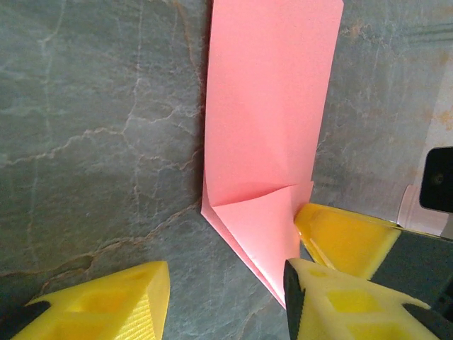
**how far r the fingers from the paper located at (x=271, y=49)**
Approximately 0.094 meters

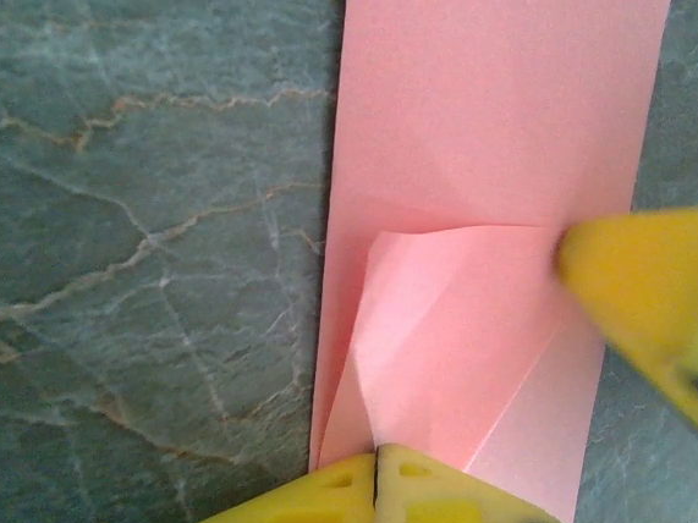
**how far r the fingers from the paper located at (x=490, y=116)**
Approximately 0.072 meters

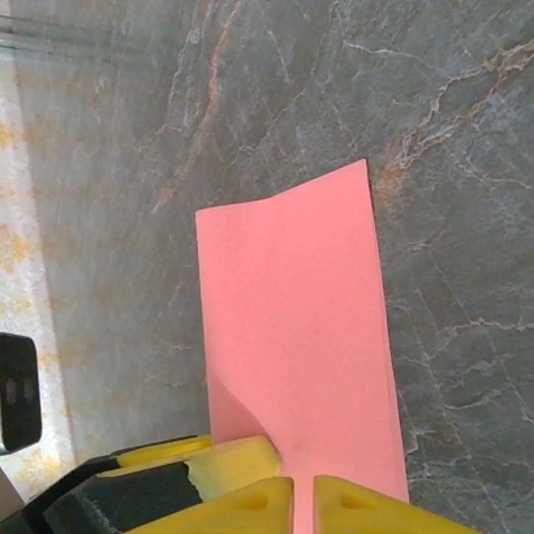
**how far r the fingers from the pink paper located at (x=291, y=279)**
Approximately 0.105 meters

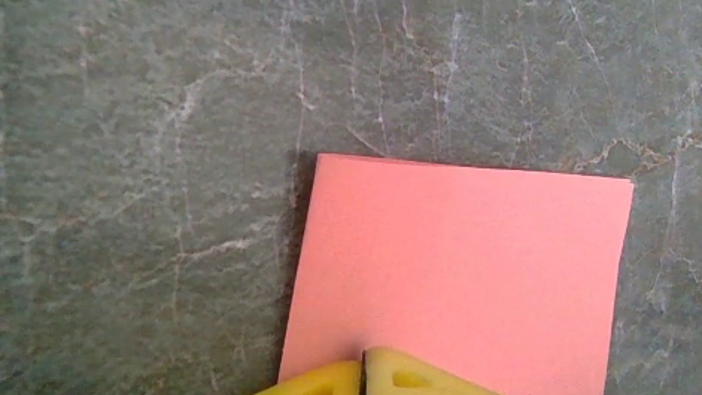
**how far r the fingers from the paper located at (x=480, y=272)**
Approximately 0.029 meters

